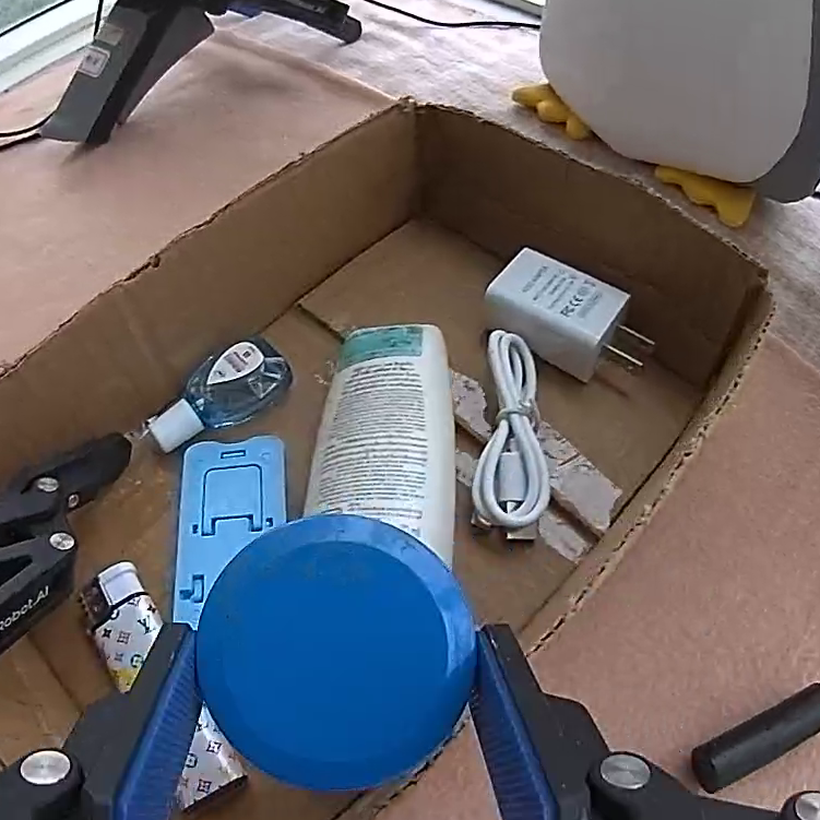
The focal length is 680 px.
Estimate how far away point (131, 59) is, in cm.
34.5
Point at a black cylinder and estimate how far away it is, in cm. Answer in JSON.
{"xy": [762, 737], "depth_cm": 16.4}
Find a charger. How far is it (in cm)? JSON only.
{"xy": [560, 315], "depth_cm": 22.6}
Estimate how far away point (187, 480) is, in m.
0.233
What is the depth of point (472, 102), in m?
0.353
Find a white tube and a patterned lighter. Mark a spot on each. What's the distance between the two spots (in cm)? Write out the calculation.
White tube: pixel (391, 429), depth ≈ 20.8 cm
Patterned lighter: pixel (126, 622), depth ≈ 20.1 cm
Difference across the image ≈ 10.3 cm
Depth difference = 20.8 - 20.1 = 0.7 cm
Distance = √(difference across the image² + depth difference²) = √(10.3² + 0.7²) = 10.3 cm
